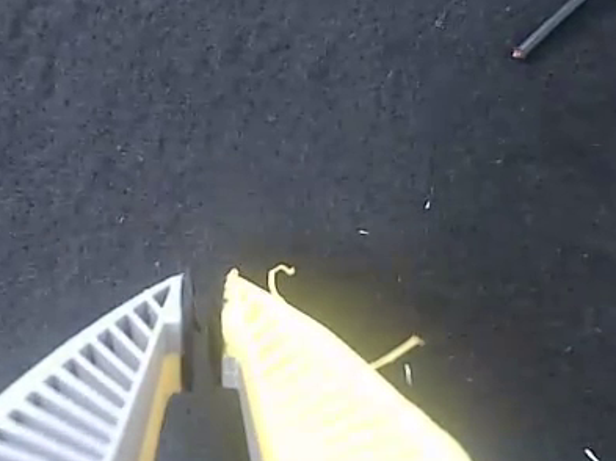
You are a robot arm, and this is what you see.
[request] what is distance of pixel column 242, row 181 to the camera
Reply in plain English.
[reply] It's roughly 15.2 centimeters from the lens.
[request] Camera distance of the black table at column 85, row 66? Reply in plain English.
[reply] 15.5 centimeters or so.
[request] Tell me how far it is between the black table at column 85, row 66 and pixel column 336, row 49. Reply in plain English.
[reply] They're about 5.6 centimeters apart.
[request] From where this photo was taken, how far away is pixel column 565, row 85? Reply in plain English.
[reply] Pixel column 565, row 85 sits about 16.1 centimeters away.
